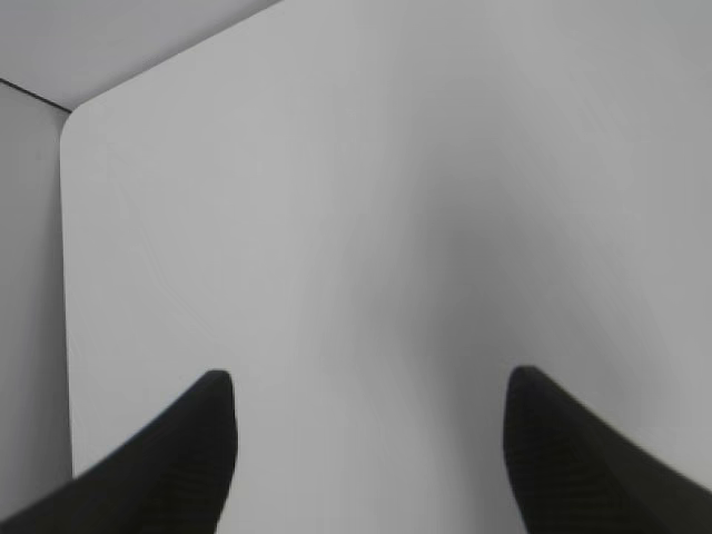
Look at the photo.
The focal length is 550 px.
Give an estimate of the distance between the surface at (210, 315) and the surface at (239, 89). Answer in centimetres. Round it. 17 centimetres
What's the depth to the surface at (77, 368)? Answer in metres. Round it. 0.45 metres
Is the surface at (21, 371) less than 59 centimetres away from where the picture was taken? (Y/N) Y
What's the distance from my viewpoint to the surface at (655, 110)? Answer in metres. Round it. 0.29 metres
